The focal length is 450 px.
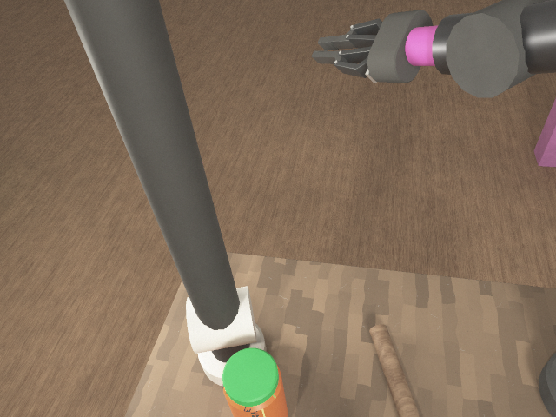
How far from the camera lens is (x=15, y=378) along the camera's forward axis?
1.419m

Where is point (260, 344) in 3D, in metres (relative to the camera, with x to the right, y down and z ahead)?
(-0.024, 0.180, 0.593)

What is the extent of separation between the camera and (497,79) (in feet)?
1.441

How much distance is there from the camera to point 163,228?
393mm

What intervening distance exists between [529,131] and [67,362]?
2.130m

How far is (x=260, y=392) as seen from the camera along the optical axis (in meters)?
0.455

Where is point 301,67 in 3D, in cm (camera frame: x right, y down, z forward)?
(13.7, -84.3, 266.2)

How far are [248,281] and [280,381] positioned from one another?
24.3 cm

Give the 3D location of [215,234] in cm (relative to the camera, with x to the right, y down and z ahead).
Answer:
(-5.8, 2.5, 41.4)

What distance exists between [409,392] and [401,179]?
1.459 metres

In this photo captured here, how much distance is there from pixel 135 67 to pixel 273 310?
46.7 cm

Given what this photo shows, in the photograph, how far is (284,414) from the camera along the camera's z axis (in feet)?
1.718

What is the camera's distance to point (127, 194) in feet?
6.532

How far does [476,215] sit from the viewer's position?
173.3 cm

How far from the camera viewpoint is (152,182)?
346mm

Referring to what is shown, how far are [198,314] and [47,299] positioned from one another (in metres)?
1.360

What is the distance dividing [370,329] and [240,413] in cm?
22.4

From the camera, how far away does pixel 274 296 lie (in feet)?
2.245
